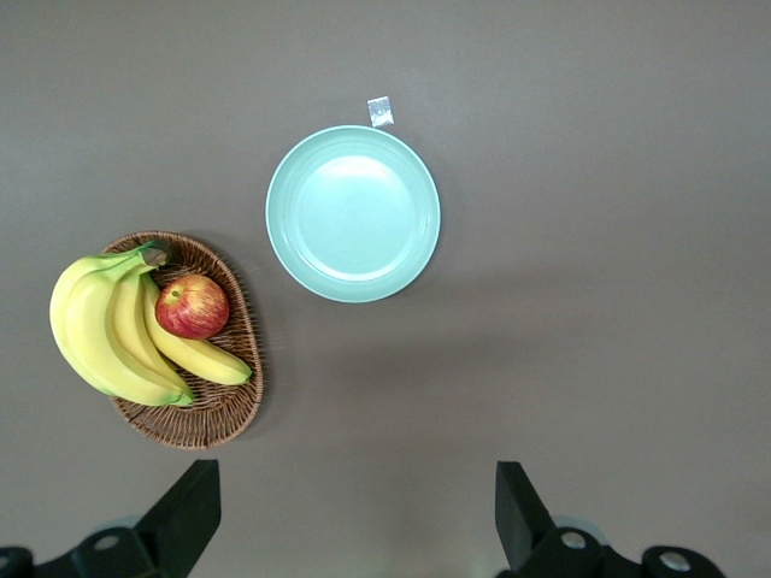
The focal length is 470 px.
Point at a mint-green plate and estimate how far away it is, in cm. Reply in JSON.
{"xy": [352, 207], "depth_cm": 54.3}
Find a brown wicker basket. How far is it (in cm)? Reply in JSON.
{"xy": [221, 412], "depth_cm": 59.5}
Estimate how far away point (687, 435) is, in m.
0.583
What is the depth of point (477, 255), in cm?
55.1
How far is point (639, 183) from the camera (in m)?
0.523
